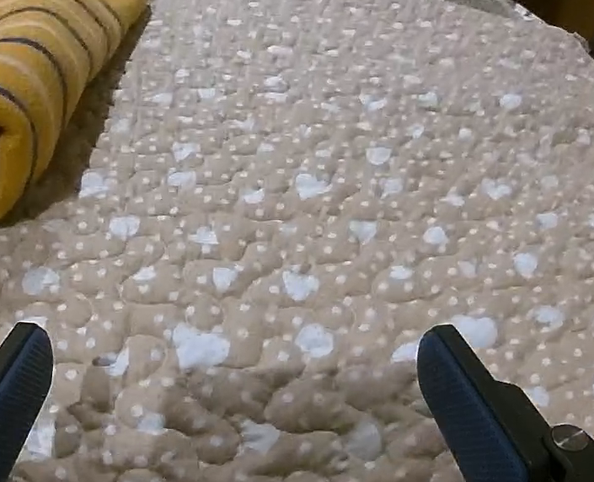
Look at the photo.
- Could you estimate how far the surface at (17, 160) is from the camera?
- 0.169 meters
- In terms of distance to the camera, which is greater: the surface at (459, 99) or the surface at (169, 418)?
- the surface at (459, 99)
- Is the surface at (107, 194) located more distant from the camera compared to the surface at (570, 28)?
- no
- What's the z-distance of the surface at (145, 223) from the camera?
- 0.199 meters
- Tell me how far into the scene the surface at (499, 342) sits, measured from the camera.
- 0.177 meters
